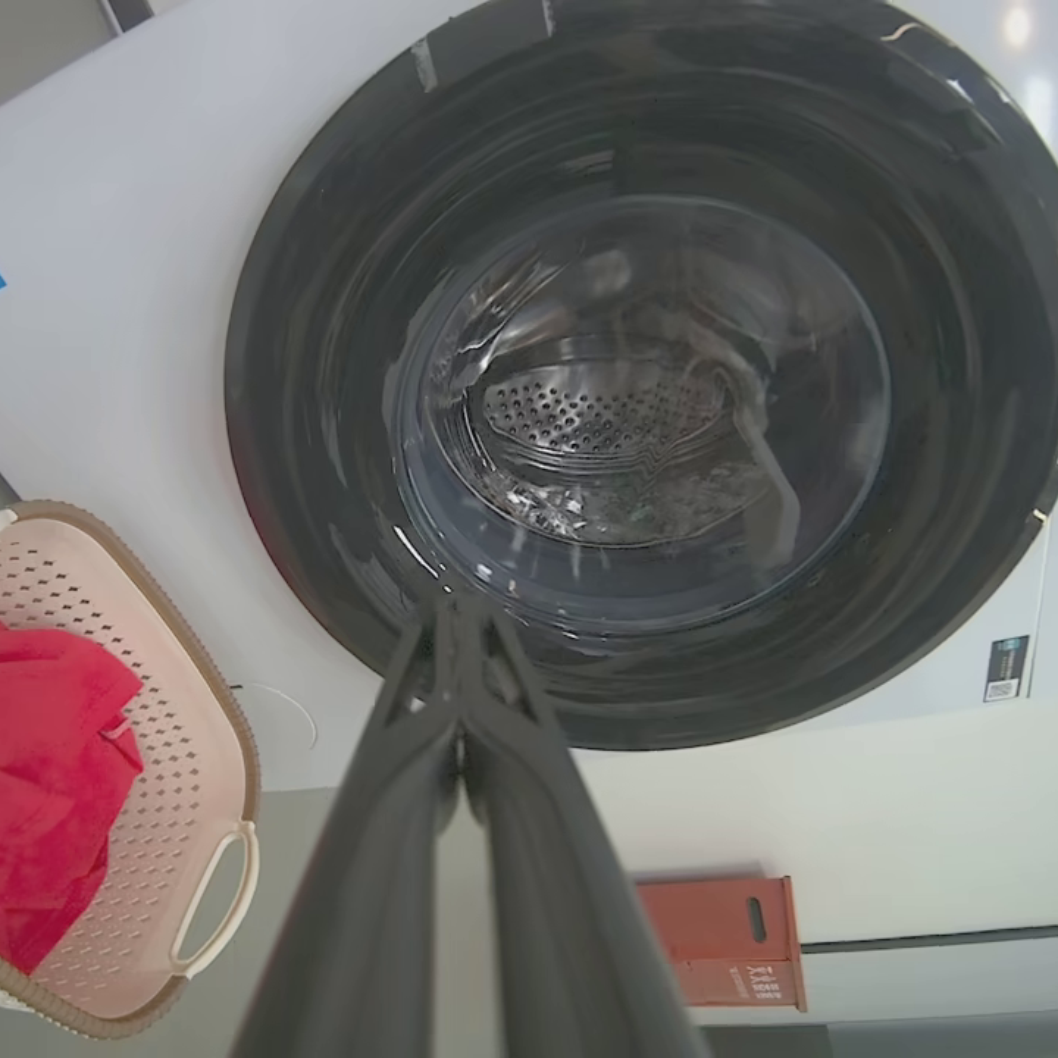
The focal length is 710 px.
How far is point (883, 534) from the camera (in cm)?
43.5
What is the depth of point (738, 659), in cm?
50.2
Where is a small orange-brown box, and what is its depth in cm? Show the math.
Location: (722, 941)
Opposite edges: (717, 876), (724, 1007)
Size in pixels = √((724 - 717)² + (1007 - 876)²) = 131 px
Actual size ≈ 26.7 cm
Depth = focal length × actual size / size in pixels = 710 × 26.7 / 131 = 144.7 cm
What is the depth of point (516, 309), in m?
0.425
